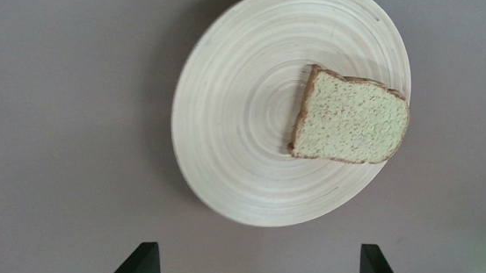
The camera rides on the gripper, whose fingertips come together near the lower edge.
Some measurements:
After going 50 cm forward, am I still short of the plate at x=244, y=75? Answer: No.
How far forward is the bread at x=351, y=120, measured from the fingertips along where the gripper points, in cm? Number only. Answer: 27.2
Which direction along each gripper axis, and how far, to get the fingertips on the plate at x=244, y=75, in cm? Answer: left by 3.1; up by 11.0; forward by 22.4
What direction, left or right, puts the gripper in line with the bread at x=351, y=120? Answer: right
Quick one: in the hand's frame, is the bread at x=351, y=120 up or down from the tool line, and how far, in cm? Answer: up by 5.7
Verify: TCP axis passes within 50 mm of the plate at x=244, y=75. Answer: No.
